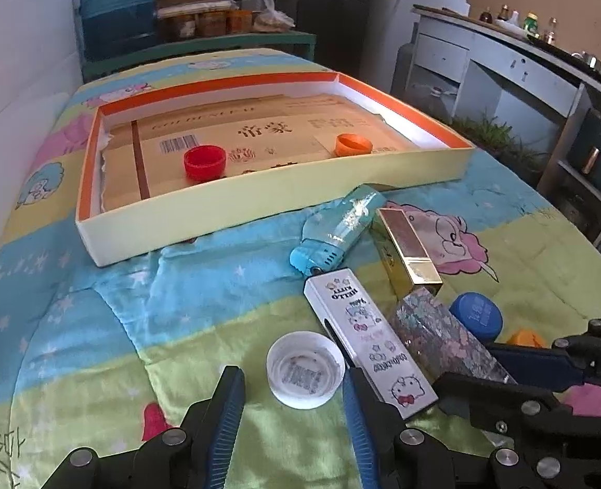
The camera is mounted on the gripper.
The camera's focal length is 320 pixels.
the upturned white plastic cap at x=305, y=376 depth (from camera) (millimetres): 118
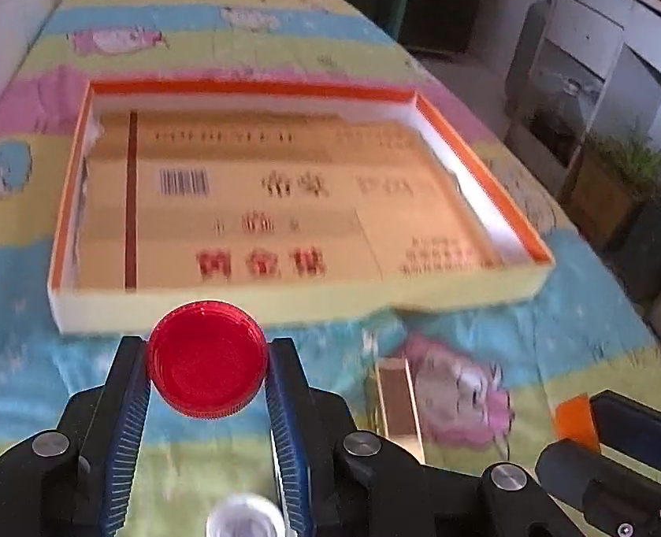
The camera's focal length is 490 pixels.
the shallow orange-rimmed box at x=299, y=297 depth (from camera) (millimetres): 243
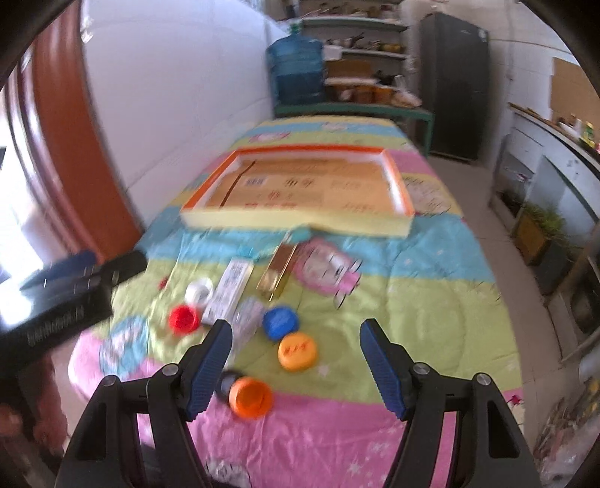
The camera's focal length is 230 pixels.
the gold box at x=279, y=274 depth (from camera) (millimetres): 217
